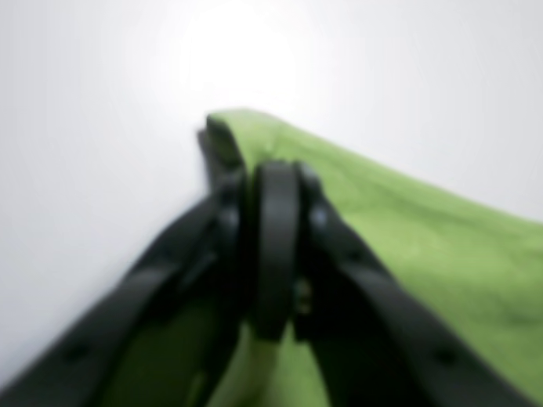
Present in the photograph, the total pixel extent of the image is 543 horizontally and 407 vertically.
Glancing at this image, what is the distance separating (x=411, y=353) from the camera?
63 mm

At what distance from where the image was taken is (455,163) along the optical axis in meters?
0.14

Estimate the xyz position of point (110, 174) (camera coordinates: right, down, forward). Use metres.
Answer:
(-0.042, -0.007, 0.110)

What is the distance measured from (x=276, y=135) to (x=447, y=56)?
6.3cm

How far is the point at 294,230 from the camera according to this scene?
0.10 m

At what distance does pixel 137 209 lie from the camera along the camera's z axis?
0.11 m

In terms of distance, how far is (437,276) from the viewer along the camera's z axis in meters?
0.13

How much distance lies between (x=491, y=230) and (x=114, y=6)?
13.0 cm

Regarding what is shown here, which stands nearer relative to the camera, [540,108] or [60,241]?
[60,241]

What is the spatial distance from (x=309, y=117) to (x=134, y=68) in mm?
50

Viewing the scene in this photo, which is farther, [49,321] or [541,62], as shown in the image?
[541,62]

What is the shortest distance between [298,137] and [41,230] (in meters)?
0.07

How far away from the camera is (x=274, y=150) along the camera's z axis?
0.12m

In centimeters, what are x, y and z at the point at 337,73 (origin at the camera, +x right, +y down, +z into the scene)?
(1.9, -3.8, 12.9)

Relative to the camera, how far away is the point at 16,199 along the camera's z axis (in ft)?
0.34

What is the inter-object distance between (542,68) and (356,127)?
73 mm

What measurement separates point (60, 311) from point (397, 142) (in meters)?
0.11

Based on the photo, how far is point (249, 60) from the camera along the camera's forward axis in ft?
0.40

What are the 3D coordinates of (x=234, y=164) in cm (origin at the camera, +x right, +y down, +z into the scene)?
(-1.0, -1.1, 11.8)

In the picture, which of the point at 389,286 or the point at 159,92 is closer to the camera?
the point at 389,286

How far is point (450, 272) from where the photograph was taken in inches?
5.28
